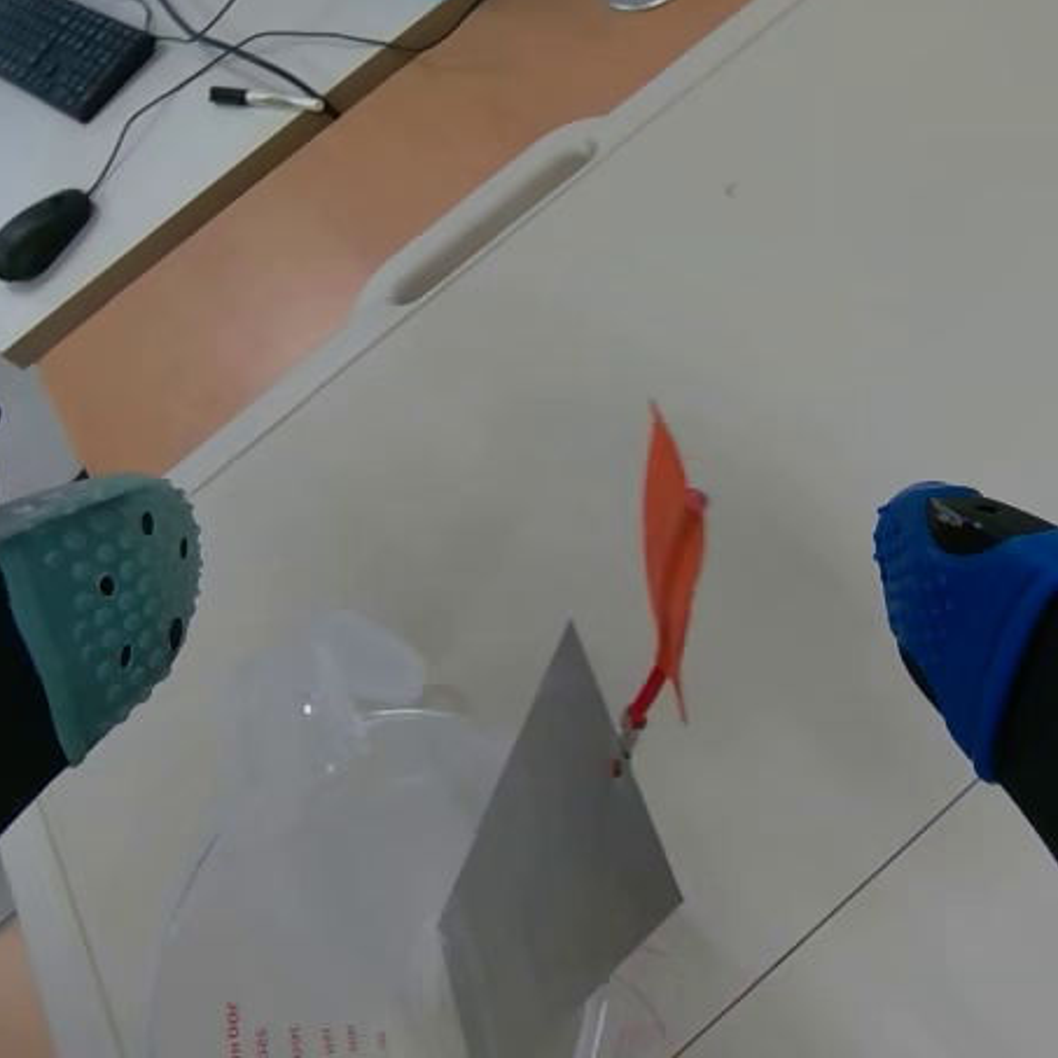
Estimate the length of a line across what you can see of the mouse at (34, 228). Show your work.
True span ≈ 5.2 cm
Opposite edges: (18, 212), (59, 253)
Span in the image = √((59 - 18)² + (253 - 212)²) = 58 px
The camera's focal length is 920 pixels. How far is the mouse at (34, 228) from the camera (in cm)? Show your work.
Depth = focal length × true span / span in the image = 920 × 5.2 / 58 = 82.5 cm
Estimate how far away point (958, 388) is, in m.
0.286
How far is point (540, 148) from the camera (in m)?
0.394
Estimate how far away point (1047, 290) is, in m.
0.292
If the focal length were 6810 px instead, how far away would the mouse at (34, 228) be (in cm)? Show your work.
Depth = focal length × true span / span in the image = 6810 × 5.2 / 58 = 610.6 cm
